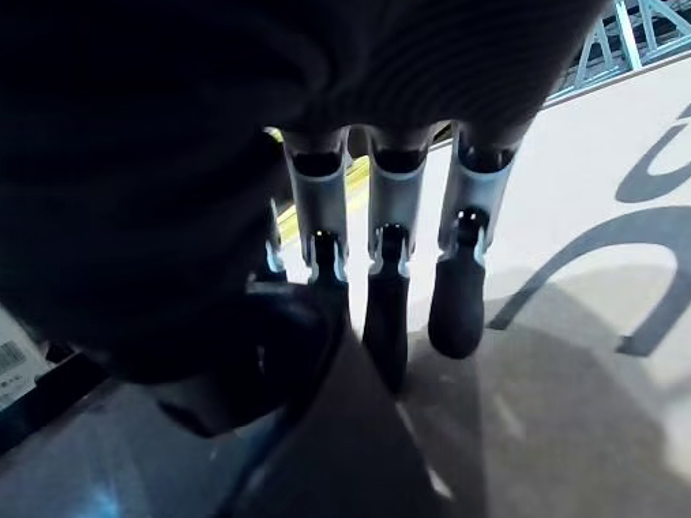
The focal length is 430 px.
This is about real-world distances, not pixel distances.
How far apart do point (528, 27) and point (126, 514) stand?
12.3cm

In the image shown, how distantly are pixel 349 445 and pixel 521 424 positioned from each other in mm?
34

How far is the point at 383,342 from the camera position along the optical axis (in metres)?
0.117

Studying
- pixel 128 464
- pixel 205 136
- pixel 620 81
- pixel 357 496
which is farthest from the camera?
pixel 620 81

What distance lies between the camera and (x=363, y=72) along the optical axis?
0.065 m

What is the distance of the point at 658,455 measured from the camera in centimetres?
6.4

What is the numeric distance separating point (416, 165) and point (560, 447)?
0.078 metres

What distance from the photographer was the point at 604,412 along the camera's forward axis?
0.075 metres

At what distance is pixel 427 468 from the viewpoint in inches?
3.27

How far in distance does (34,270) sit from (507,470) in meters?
0.080

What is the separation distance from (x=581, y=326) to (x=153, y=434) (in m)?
0.110

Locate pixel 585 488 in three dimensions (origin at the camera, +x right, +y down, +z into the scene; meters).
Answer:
(0.037, 0.036, 0.065)

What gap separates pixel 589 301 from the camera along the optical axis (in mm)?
110

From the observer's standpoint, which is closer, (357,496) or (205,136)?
(205,136)

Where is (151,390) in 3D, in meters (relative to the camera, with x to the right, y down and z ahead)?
(-0.032, 0.022, 0.069)

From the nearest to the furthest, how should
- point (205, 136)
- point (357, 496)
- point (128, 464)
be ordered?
point (205, 136) < point (357, 496) < point (128, 464)

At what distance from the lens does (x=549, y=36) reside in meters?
0.064

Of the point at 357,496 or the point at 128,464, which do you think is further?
the point at 128,464

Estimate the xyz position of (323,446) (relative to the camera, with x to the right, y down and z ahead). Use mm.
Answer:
(-4, 34, 76)

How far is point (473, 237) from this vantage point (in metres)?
0.110

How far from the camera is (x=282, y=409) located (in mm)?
74

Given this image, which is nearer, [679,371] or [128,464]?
[679,371]

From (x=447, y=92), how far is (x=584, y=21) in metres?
0.020
